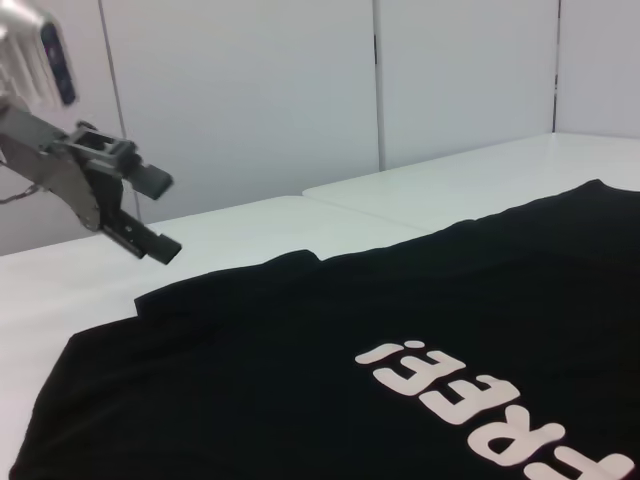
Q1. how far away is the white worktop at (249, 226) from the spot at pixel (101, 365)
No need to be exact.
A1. Just about 0.36 metres.

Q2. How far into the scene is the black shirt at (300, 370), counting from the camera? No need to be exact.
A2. That's 0.40 metres.

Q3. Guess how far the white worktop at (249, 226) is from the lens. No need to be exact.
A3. 0.76 metres from the camera.

